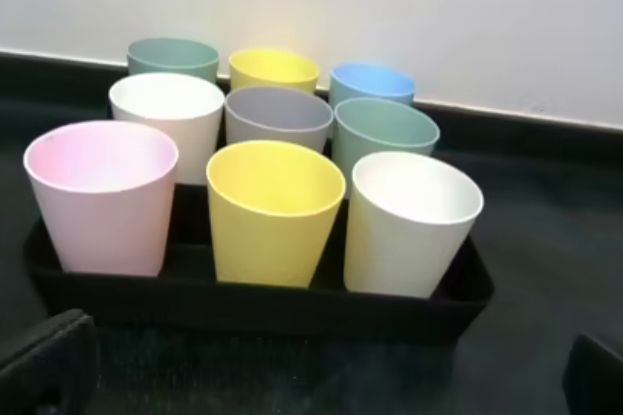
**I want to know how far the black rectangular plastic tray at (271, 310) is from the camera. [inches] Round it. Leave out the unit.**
11

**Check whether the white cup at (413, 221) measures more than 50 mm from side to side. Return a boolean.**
true

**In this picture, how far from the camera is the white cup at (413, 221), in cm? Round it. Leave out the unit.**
25

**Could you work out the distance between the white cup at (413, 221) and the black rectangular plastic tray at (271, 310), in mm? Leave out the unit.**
90

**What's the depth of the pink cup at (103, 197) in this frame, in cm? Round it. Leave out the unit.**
24

